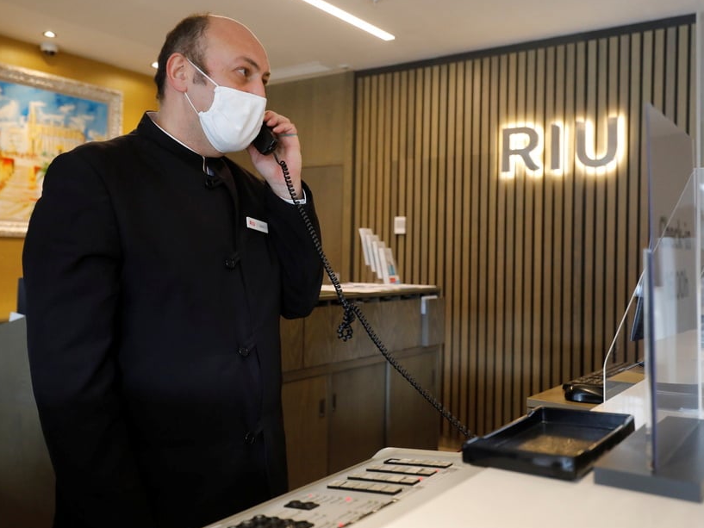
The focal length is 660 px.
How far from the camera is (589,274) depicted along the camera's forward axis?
526cm

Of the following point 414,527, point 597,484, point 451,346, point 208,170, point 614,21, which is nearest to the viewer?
point 414,527

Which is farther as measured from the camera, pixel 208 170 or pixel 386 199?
pixel 386 199

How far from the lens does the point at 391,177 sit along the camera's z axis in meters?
6.30

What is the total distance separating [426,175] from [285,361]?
11.4ft

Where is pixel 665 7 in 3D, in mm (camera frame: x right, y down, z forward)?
(2222, -1820, 4727)

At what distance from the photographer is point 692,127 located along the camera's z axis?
4.82m

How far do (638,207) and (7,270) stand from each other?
17.2 ft

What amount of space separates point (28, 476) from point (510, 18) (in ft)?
14.2

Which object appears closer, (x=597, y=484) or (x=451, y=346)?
(x=597, y=484)

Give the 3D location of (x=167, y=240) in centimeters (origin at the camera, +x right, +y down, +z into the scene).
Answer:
(-45, -6, 160)

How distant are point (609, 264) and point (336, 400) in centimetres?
285

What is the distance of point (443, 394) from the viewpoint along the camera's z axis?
6.00 m

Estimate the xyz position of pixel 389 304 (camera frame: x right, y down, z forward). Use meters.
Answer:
(0.22, 0.23, 3.77)

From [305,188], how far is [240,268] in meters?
0.41

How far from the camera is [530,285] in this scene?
18.2ft

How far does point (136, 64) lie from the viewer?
6463 mm

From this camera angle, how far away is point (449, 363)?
597 cm

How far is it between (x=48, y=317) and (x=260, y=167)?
767mm

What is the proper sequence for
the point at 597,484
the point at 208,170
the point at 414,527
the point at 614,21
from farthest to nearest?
the point at 614,21
the point at 208,170
the point at 597,484
the point at 414,527

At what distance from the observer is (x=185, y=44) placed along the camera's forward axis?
1.78 metres

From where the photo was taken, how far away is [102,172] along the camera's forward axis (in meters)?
1.54

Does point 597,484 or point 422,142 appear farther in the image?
point 422,142
